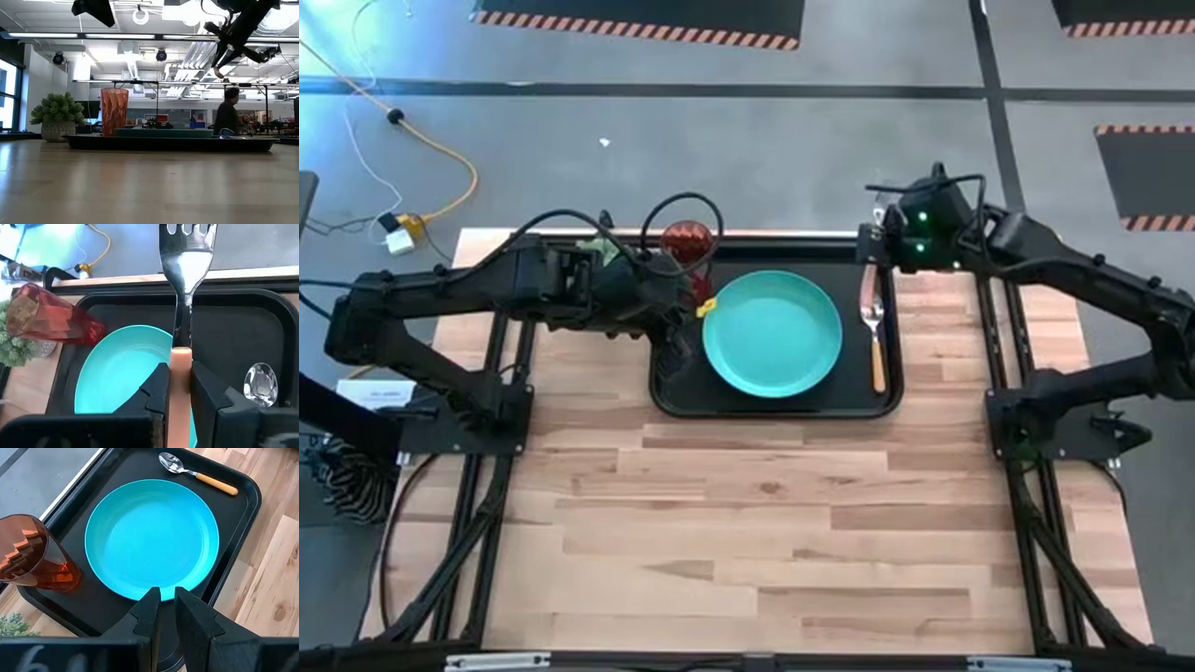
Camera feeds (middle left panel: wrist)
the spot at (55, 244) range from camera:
237.7cm
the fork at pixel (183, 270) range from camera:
10.5cm
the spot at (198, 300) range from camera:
34.3cm
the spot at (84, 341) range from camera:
41.8cm
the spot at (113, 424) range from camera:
3.5cm
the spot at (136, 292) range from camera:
40.2cm
